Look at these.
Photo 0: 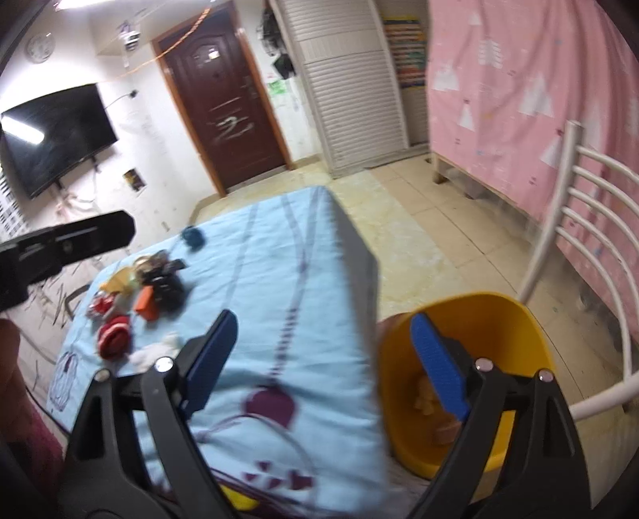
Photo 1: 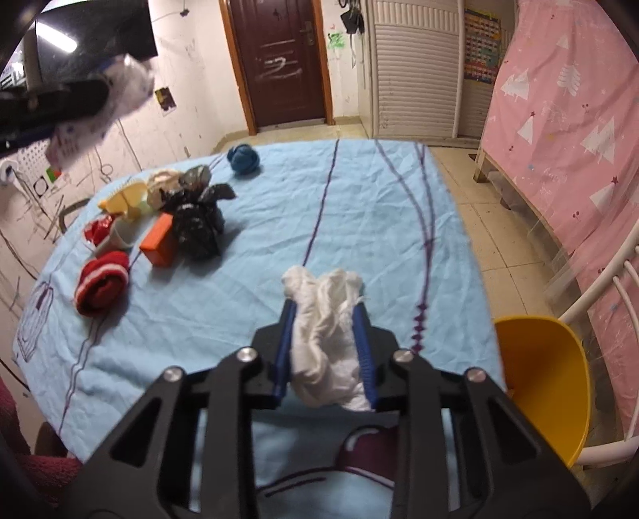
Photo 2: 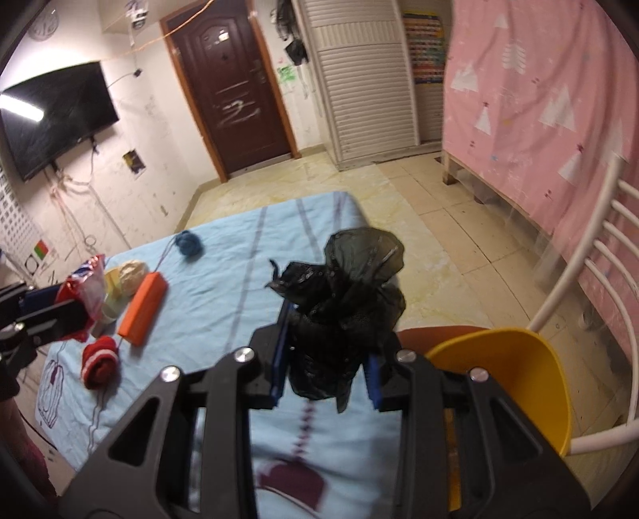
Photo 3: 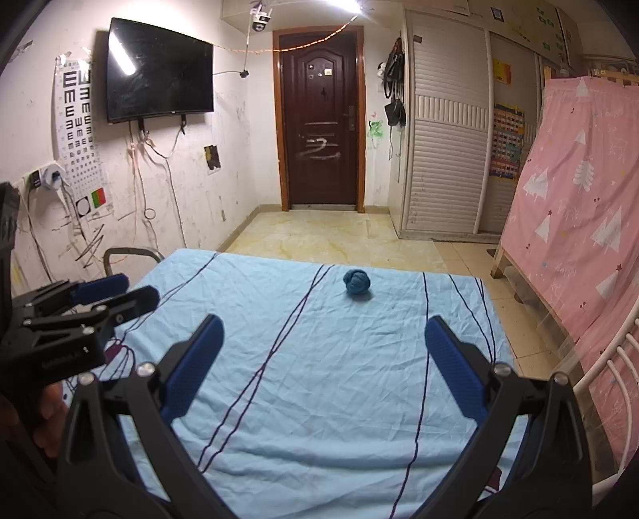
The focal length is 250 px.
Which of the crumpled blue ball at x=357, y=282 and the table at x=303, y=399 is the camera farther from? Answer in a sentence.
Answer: Between the table at x=303, y=399 and the crumpled blue ball at x=357, y=282, the one that lies farther from the camera is the crumpled blue ball.
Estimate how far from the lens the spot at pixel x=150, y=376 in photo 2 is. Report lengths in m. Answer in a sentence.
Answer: The distance between the lens and the spot at pixel x=150, y=376 in photo 2 is 0.17m.
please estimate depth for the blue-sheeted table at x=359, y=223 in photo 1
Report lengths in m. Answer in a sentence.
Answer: Along the camera's viewing axis, the blue-sheeted table at x=359, y=223 in photo 1 is 0.18m out.
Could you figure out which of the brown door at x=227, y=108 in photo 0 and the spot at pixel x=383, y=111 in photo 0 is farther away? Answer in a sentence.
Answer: Between the spot at pixel x=383, y=111 in photo 0 and the brown door at x=227, y=108 in photo 0, the one that lies farther from the camera is the brown door at x=227, y=108 in photo 0.
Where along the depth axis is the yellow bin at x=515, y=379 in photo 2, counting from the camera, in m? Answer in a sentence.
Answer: The yellow bin at x=515, y=379 in photo 2 has a depth from the camera of 0.25m.
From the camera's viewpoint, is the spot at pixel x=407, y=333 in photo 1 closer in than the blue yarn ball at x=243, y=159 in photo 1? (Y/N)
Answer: Y.
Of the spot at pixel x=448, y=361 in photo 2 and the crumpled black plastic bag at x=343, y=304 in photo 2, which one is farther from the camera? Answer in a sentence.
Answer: Between the spot at pixel x=448, y=361 in photo 2 and the crumpled black plastic bag at x=343, y=304 in photo 2, the one that lies farther from the camera is the spot at pixel x=448, y=361 in photo 2.
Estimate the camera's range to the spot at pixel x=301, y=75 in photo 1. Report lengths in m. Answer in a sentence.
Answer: The range from the camera to the spot at pixel x=301, y=75 in photo 1 is 1.92m.
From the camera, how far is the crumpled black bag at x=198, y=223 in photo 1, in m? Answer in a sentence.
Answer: The range from the camera to the crumpled black bag at x=198, y=223 in photo 1 is 0.16m.
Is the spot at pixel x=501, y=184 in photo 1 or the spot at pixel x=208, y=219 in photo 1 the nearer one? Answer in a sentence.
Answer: Of the spot at pixel x=501, y=184 in photo 1 and the spot at pixel x=208, y=219 in photo 1, the one in front from the camera's view is the spot at pixel x=208, y=219 in photo 1.
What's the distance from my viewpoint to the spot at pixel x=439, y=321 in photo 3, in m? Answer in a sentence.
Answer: The z-distance from the camera to the spot at pixel x=439, y=321 in photo 3 is 0.10m.
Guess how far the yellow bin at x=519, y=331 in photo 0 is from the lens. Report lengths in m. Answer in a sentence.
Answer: Looking through the camera, the yellow bin at x=519, y=331 in photo 0 is about 0.24m away.
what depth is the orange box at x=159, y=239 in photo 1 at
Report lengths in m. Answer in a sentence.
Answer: The range from the camera to the orange box at x=159, y=239 in photo 1 is 0.16m.
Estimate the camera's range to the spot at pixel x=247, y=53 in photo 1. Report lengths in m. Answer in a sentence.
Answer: The distance between the lens and the spot at pixel x=247, y=53 in photo 1 is 1.70m.
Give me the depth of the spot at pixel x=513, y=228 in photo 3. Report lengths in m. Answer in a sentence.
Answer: The spot at pixel x=513, y=228 in photo 3 appears at a camera distance of 1.26m.
